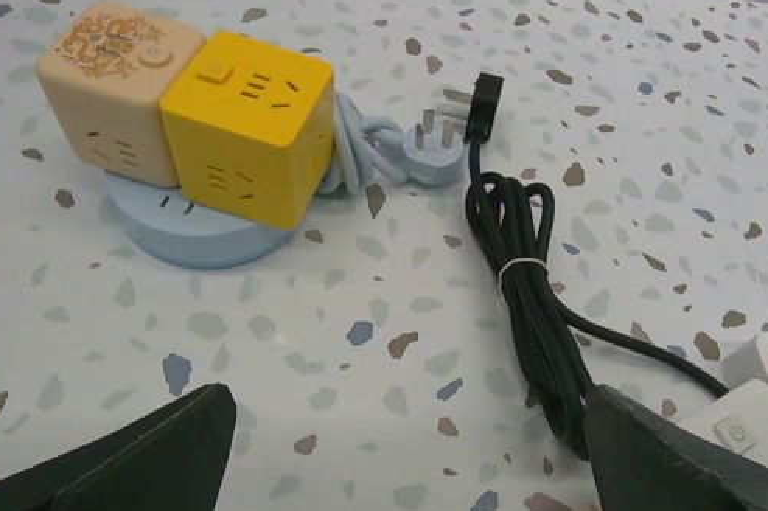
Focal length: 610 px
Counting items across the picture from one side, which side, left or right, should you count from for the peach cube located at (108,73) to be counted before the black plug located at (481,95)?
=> left
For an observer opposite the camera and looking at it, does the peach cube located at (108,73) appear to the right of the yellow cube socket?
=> yes
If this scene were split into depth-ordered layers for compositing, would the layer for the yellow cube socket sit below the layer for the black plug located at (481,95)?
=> no
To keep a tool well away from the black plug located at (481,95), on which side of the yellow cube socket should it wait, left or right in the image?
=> left
